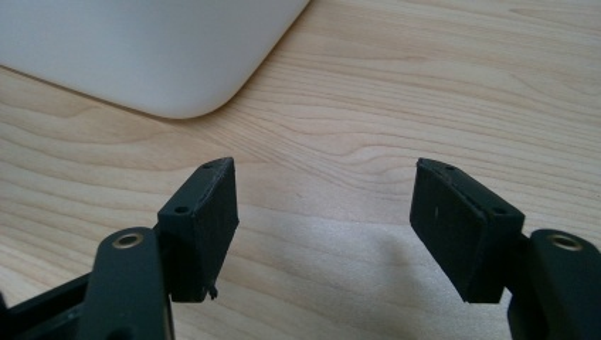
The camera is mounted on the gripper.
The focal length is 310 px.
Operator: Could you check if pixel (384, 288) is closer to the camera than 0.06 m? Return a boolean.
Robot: False
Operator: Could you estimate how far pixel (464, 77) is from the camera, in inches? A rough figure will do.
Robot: Roughly 6 in.
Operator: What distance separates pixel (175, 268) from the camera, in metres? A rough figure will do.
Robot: Roughly 0.07 m.
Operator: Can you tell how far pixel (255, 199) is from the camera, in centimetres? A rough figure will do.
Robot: Roughly 13 cm.
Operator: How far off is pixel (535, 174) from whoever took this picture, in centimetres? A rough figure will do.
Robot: Roughly 13 cm.
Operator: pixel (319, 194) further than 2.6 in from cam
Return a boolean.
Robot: True
